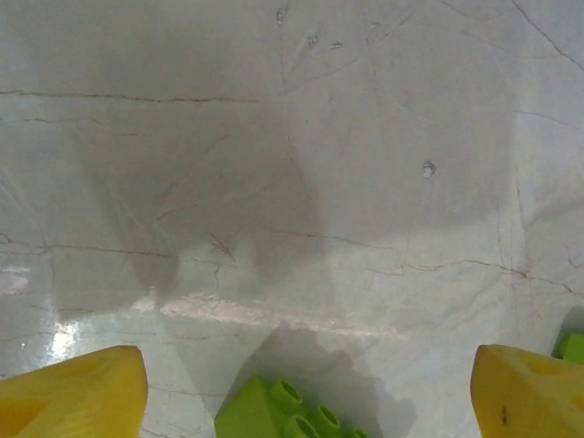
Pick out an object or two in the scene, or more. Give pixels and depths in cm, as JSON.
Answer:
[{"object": "lime green lego", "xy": [305, 436], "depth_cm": 11.6}]

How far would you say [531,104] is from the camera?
13.8 cm

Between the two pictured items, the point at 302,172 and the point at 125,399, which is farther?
the point at 302,172

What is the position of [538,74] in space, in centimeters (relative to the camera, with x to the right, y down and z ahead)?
(7.5, -4.4, 13.5)

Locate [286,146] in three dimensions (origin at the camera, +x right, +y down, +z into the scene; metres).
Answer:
(-0.001, -0.019, 0.122)

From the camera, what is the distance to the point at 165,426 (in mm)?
135

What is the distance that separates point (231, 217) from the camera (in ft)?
0.41

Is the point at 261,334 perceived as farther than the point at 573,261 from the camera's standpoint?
No

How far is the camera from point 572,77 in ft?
0.46

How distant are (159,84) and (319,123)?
0.04 m

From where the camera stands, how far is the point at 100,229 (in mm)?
116

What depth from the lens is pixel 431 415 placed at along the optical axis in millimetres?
161

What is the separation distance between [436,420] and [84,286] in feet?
0.41

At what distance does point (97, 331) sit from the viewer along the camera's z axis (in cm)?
12.3

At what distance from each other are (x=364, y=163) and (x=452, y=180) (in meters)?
0.03

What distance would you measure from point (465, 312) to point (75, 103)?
0.428 feet

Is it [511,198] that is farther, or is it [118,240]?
[511,198]

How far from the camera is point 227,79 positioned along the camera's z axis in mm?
113
